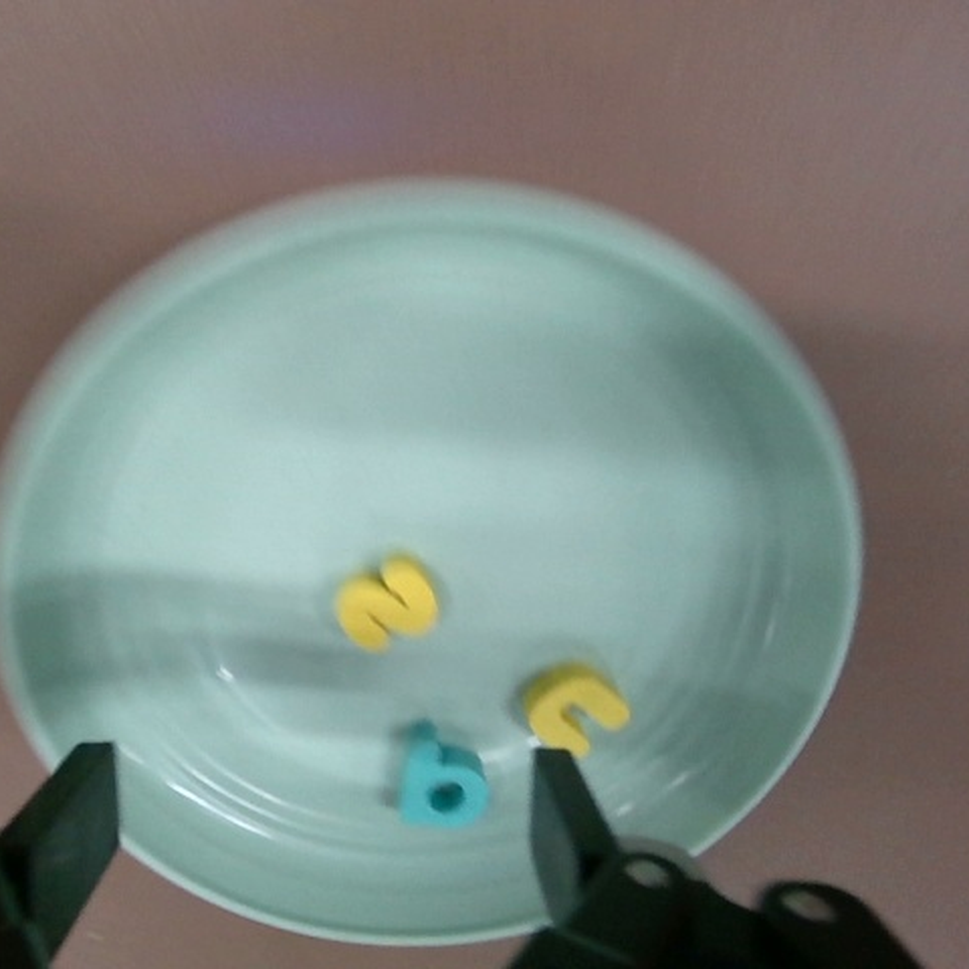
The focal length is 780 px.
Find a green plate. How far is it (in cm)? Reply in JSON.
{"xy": [491, 382], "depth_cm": 18.1}
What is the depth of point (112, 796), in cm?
14.8
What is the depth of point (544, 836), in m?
0.134
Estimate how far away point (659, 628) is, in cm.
20.4
